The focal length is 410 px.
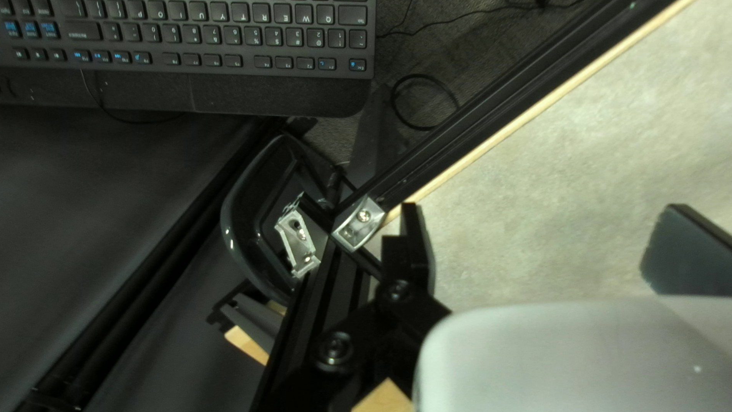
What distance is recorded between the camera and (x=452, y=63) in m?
1.057

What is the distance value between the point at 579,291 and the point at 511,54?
891 mm

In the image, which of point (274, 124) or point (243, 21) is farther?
point (274, 124)

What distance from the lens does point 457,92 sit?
1.082m

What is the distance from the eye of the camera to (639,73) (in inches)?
8.48

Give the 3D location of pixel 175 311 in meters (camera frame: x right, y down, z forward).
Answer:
(-0.266, 0.147, 0.573)

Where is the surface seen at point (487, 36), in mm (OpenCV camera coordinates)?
(300, -421, 1021)

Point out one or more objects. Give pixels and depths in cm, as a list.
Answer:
- keyboard (227,38): 37.4 cm

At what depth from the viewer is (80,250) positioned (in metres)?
0.550

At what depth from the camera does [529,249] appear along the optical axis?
0.276 meters

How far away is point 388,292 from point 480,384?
0.136 feet

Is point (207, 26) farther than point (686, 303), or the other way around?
point (207, 26)

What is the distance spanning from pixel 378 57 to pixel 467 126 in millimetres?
910

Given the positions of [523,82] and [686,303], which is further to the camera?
[523,82]

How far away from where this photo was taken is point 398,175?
26.1cm

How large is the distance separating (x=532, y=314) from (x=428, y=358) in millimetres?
22

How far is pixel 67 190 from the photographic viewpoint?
0.598m

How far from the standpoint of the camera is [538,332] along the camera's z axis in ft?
0.246
